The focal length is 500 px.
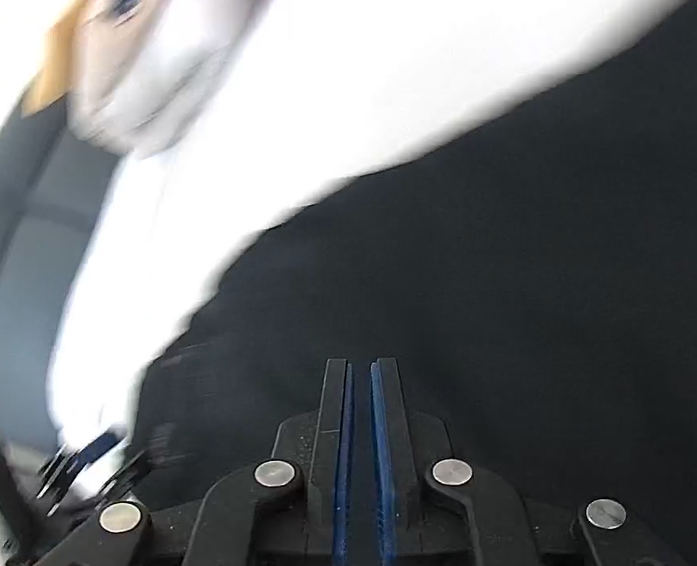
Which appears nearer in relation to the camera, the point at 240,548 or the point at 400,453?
the point at 240,548

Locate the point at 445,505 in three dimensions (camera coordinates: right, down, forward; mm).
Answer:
(16, 38, 78)

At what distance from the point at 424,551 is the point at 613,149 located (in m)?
0.20

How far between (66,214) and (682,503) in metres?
1.77

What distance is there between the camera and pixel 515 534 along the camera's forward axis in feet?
0.22

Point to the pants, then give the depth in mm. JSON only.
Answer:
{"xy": [656, 251], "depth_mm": 173}

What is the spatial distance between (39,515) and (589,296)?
0.40 metres

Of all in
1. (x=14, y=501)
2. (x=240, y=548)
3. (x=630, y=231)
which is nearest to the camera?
(x=240, y=548)

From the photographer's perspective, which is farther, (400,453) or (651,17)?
(651,17)

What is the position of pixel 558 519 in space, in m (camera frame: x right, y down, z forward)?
(0.036, 0.042, 0.076)

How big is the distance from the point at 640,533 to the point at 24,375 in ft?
5.32

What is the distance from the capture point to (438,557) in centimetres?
6.9

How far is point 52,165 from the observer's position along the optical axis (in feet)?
4.98

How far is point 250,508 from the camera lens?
7.4cm

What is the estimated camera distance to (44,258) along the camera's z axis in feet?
4.67

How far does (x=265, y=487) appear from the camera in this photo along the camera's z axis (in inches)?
3.11

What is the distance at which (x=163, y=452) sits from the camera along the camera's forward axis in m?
0.37

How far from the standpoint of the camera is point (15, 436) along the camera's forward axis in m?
1.22
